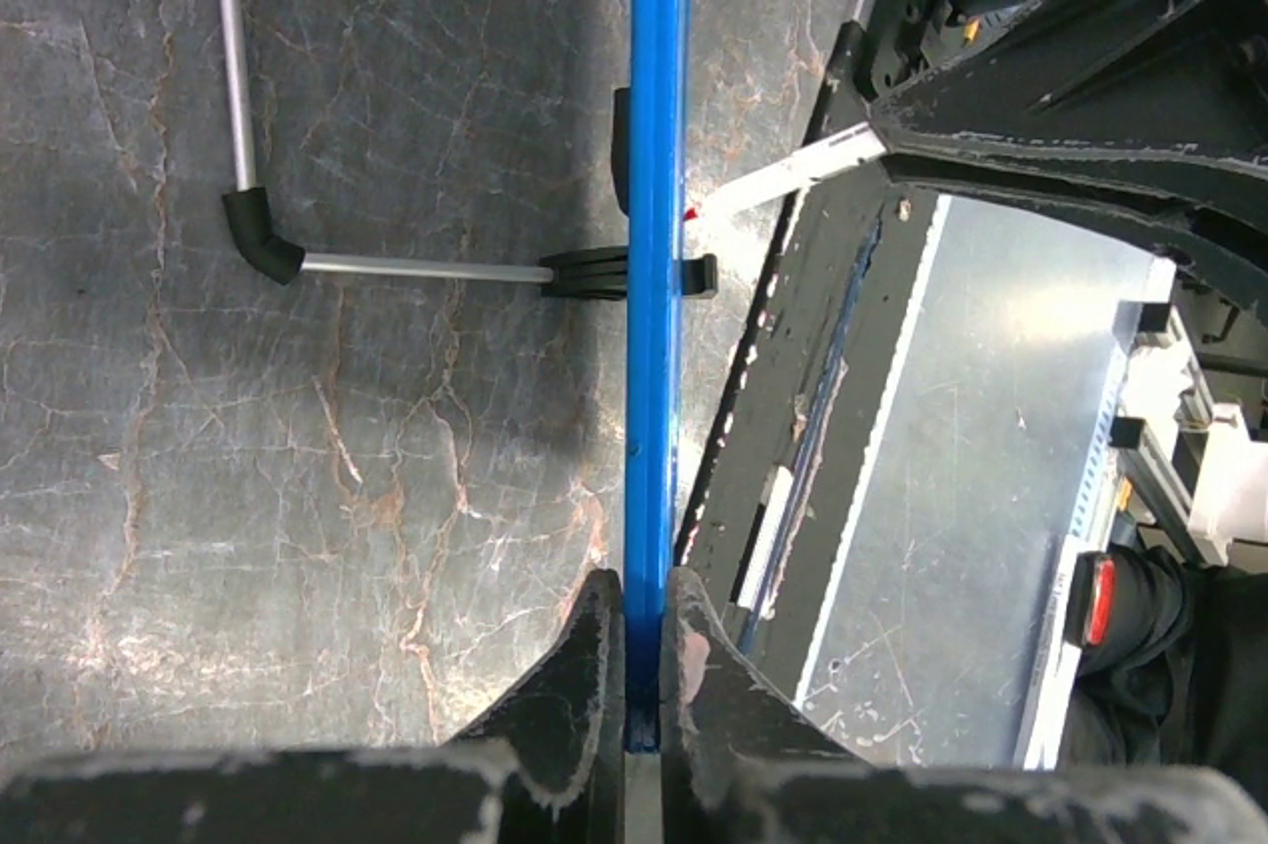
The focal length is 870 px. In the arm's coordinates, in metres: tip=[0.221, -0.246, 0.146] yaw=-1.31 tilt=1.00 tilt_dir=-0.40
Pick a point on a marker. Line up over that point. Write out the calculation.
Marker: at (851, 148)
Where the gripper would land: (311, 494)
Error right in the image ≈ 0.102 m
Error up in the image ≈ 0.093 m
Image right, in the arm's axes = (cos(yaw), sin(yaw)) = (cos(-1.31), sin(-1.31)) = (0.258, -0.966)
Image up, in the arm's axes = (-sin(yaw), cos(yaw)) = (0.966, 0.258)
Move = error right × image right + error up × image up = 0.102 × (0.258, -0.966) + 0.093 × (0.966, 0.258) = (0.116, -0.075) m
New position = tip + move = (0.221, -0.246) + (0.116, -0.075) = (0.337, -0.321) m
Length of the move = √(0.116² + (-0.075)²) = 0.138 m
Lined up to begin with (within 0.02 m)? 0.138 ≥ 0.02, so no
